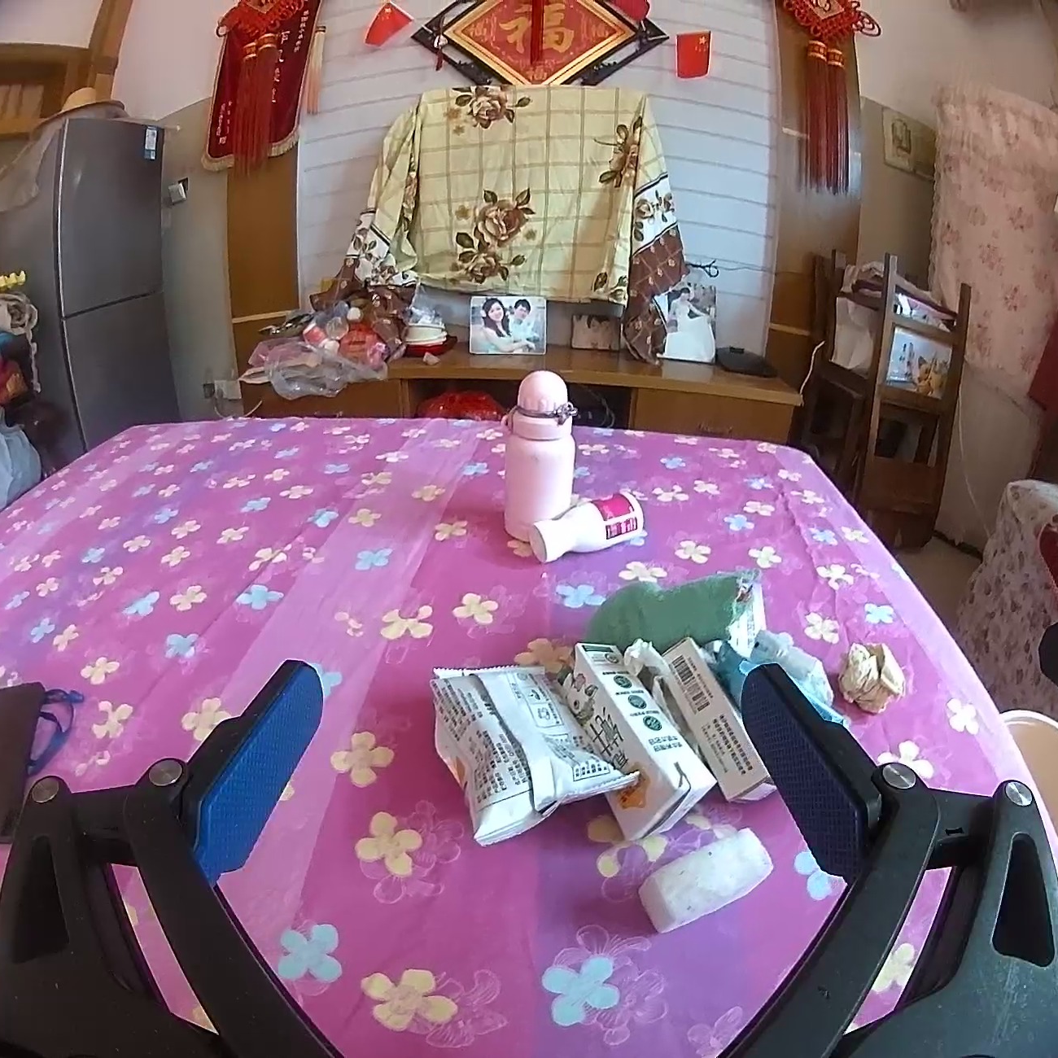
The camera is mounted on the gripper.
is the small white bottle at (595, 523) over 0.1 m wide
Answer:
no
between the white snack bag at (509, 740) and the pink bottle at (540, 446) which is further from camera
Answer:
The pink bottle is further.
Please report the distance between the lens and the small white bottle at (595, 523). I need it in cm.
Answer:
Somewhere near 47.2 cm.
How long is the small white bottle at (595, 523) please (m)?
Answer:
0.115 m, roughly.
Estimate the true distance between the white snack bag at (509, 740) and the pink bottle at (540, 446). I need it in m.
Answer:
Roughly 0.288 m.
